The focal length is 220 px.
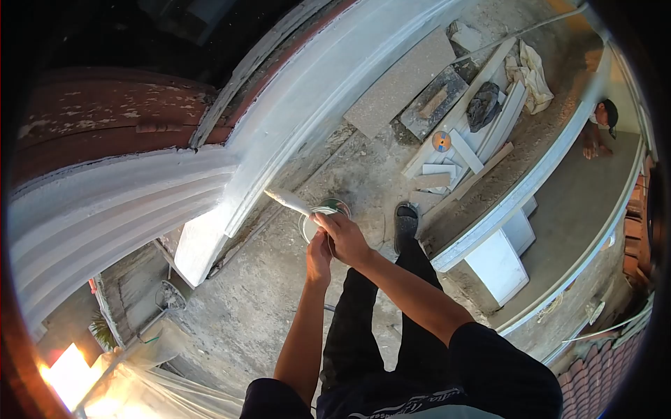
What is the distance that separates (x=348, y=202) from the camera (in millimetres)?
997

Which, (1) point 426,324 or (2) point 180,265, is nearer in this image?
(1) point 426,324

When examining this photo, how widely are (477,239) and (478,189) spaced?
0.245 m

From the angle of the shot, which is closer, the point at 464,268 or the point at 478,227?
the point at 478,227

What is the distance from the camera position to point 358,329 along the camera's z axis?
1.914 feet

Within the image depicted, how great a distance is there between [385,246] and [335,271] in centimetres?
30.2

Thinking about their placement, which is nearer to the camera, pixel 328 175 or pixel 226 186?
pixel 226 186

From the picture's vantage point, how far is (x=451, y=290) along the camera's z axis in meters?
1.053

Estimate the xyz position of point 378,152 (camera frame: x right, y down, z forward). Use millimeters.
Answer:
(186, -283, 907)

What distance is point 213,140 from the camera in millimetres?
348

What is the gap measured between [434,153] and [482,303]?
0.941 metres

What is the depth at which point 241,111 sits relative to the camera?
36.2cm

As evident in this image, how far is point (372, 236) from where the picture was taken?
1034 millimetres

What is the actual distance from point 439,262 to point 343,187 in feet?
1.774

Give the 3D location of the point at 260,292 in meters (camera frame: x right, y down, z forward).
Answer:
(-0.492, 0.496, 1.275)

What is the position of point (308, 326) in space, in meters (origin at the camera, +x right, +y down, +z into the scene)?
(-0.051, 0.201, 0.356)

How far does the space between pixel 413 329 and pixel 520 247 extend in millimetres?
1066

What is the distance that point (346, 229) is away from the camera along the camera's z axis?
16.02 inches

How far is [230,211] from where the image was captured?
517mm

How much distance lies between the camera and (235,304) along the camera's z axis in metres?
1.375

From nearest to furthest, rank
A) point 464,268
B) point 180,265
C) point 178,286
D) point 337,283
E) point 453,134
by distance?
point 180,265
point 453,134
point 464,268
point 337,283
point 178,286

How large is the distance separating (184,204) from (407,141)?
0.863 meters

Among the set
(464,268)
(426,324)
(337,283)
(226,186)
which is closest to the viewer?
(426,324)
